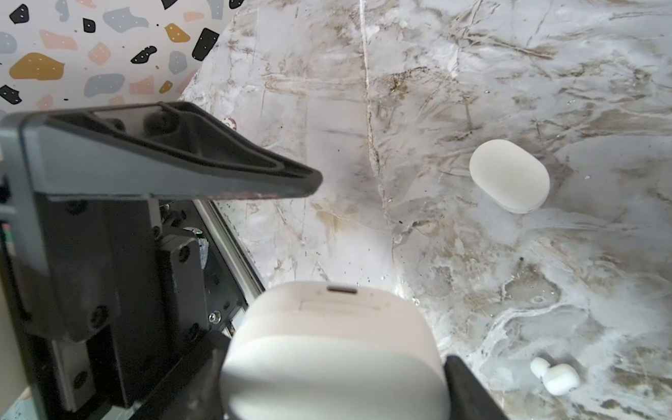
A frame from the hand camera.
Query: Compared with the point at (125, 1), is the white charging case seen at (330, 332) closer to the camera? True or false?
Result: true
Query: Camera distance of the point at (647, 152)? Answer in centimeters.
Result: about 24 cm
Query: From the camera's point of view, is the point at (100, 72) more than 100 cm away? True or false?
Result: false
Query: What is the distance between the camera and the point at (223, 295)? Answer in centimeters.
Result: about 41 cm
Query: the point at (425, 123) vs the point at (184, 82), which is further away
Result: the point at (184, 82)
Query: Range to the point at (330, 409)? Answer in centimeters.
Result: about 9 cm
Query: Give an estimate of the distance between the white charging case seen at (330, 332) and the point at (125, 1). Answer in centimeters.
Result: about 61 cm
